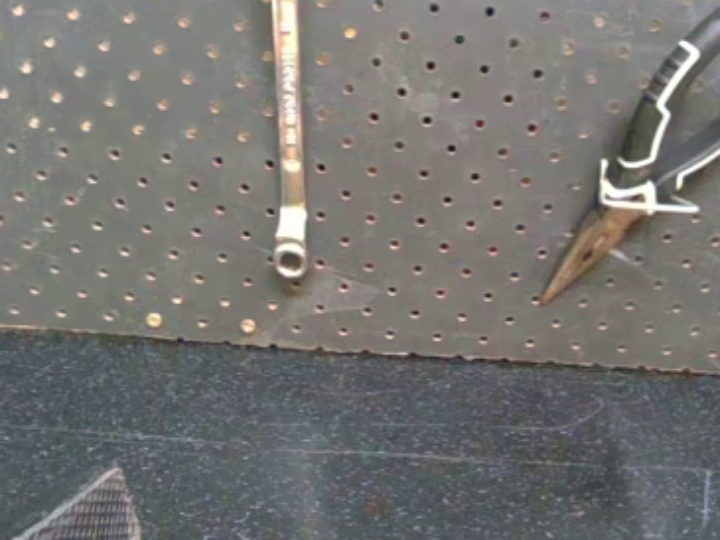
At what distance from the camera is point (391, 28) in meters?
0.298

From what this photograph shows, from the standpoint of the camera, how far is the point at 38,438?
0.307 metres

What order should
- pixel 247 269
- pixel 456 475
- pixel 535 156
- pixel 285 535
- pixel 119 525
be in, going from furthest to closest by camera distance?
1. pixel 247 269
2. pixel 535 156
3. pixel 456 475
4. pixel 285 535
5. pixel 119 525

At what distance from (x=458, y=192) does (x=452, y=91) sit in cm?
5.0

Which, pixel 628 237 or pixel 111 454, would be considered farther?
pixel 628 237

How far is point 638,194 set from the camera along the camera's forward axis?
0.286 meters

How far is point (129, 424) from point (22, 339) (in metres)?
0.099

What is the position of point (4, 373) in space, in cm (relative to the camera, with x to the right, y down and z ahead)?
(-18.1, 5.3, 34.7)

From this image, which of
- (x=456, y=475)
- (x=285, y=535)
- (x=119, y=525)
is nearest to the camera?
(x=119, y=525)

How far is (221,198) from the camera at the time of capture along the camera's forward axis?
336 mm

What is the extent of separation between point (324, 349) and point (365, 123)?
128 mm

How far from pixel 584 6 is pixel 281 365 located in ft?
0.774

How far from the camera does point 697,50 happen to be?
0.256 metres

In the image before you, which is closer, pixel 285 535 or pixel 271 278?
pixel 285 535

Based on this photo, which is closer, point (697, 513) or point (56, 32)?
point (697, 513)

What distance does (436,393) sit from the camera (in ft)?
1.095

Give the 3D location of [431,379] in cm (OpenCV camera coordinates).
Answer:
(3.9, 5.9, 34.3)

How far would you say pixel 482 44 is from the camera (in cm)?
29.5

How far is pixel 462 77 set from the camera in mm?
302

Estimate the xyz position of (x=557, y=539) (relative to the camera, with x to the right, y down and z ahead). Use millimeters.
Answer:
(82, 111, 257)

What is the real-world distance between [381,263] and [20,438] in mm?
187

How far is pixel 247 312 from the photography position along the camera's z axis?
359 millimetres

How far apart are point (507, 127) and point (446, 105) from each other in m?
0.032
